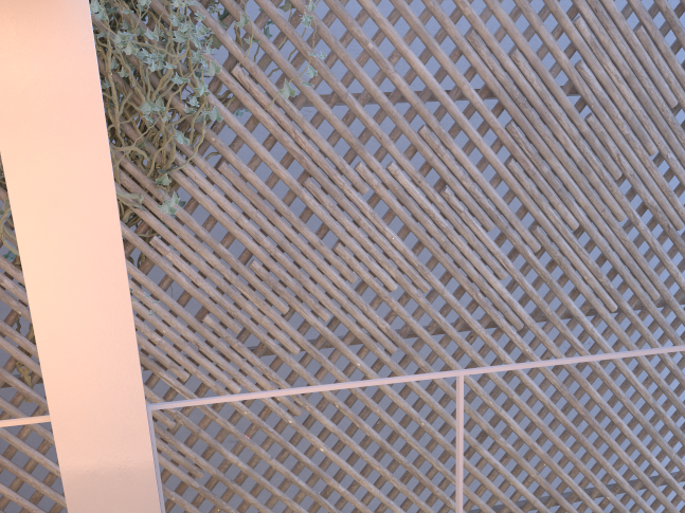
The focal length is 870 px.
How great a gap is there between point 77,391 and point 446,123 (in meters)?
3.51

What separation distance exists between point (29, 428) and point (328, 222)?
1.22 m

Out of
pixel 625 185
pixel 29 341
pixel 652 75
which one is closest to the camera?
pixel 29 341

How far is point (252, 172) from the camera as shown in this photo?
3.08 metres

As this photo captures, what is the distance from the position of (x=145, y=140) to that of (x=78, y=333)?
1.65m

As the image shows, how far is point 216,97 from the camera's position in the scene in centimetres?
308

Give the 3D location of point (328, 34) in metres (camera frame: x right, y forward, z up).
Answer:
(-0.05, 3.15, 0.64)

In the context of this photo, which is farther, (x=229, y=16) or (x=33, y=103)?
(x=229, y=16)

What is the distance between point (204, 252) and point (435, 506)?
2.41 meters

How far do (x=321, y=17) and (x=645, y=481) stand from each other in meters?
2.50

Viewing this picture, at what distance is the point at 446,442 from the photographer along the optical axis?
11.1ft

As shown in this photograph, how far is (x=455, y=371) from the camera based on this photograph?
1625 millimetres

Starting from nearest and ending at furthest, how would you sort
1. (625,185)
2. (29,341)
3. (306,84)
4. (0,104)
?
(0,104), (29,341), (306,84), (625,185)

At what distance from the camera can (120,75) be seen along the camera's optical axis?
2.92 metres

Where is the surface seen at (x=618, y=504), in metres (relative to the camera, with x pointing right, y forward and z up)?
(1.20, 3.70, -1.02)

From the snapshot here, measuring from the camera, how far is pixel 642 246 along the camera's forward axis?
498 cm

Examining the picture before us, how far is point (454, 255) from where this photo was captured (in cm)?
335

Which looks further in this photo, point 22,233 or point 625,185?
point 625,185

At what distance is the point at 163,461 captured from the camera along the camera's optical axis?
2.98 meters

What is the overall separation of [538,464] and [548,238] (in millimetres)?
892

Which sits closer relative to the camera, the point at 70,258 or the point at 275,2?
the point at 70,258

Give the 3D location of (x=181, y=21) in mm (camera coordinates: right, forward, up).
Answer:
(-494, 3071, 663)

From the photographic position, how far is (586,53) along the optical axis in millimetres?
3497
